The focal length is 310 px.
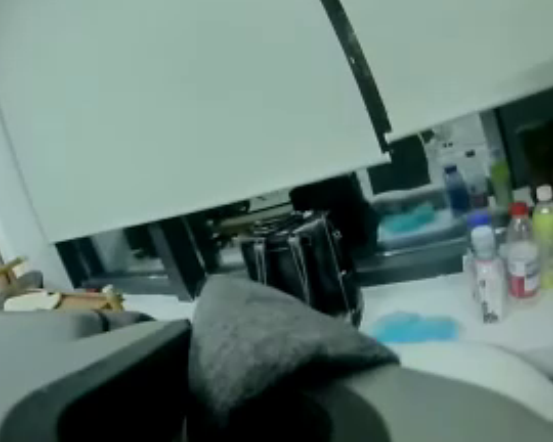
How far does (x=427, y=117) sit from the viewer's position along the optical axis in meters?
0.60

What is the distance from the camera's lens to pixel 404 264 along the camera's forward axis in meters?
0.84

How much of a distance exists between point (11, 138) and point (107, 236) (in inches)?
33.50

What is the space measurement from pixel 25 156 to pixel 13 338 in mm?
1655

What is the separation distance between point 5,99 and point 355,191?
5.761 feet

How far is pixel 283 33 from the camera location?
24.38 inches

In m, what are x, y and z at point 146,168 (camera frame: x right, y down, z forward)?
(-0.415, -0.163, 0.923)

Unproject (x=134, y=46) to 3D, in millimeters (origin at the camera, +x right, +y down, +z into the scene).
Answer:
(-409, -521, 758)

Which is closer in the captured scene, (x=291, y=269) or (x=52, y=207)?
(x=291, y=269)

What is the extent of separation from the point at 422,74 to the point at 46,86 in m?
1.34

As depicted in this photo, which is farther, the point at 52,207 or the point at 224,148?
the point at 52,207

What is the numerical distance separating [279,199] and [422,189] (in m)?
0.66

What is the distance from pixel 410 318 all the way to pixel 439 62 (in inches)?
20.93

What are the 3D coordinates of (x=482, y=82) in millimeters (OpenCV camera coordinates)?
(412, -247, 536)

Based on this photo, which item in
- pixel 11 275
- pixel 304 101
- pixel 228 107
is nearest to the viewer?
pixel 304 101

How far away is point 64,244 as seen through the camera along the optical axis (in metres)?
1.53

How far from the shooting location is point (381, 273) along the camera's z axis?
34.15 inches

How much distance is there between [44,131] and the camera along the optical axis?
1.08 m

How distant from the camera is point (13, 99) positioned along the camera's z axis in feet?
3.62

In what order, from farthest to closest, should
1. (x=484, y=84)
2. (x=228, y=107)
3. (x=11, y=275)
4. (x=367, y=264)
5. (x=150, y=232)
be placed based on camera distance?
(x=11, y=275) > (x=150, y=232) > (x=367, y=264) > (x=228, y=107) > (x=484, y=84)

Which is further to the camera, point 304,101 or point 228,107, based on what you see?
point 228,107

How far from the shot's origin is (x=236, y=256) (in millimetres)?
1321

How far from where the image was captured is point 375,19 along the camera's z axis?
1.804ft
